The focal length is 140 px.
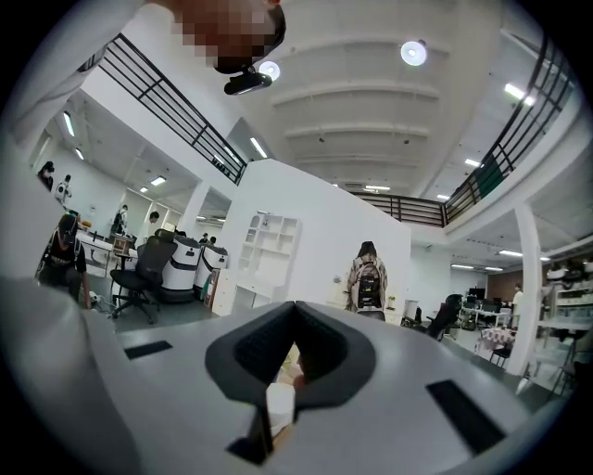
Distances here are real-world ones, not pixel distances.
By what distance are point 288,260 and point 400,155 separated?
230.63 inches

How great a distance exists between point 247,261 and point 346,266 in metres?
1.743

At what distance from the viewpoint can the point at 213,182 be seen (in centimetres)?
299.7

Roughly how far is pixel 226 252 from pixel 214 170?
2041 millimetres

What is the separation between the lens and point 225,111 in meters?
2.826

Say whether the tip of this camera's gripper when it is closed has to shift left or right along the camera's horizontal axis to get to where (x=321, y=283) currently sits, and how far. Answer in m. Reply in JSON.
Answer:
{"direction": "right", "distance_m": 0.376}

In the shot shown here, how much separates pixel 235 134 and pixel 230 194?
3010 mm

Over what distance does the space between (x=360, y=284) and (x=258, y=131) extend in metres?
5.377

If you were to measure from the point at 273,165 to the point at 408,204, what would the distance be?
390.2 cm

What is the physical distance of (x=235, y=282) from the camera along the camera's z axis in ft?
6.231

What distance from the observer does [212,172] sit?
2.914 meters

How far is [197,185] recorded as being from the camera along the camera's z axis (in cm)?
272.4

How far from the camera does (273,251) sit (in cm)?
239.8

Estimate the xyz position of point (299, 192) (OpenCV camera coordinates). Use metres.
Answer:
(0.050, -0.857, 2.744)

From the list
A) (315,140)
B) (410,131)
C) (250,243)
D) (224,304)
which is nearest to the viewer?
(224,304)

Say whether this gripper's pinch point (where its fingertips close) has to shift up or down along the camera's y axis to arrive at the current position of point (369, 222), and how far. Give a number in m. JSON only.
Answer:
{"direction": "up", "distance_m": 0.265}

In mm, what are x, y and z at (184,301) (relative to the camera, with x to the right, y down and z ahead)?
(-1779, 1060, 1737)

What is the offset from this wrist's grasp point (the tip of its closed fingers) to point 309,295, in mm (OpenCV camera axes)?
(191, 896, 1981)

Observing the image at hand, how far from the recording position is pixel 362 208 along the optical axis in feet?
7.398

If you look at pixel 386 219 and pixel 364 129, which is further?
pixel 364 129

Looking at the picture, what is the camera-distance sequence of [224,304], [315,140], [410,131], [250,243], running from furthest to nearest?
[315,140]
[410,131]
[250,243]
[224,304]

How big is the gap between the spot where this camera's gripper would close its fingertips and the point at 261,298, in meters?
2.575

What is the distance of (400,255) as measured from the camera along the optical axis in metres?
1.854

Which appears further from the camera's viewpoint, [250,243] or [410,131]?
[410,131]

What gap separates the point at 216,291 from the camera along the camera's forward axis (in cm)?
193.4

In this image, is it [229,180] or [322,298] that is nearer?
[322,298]

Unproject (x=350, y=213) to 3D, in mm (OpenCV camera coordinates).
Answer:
(914, -363, 2292)
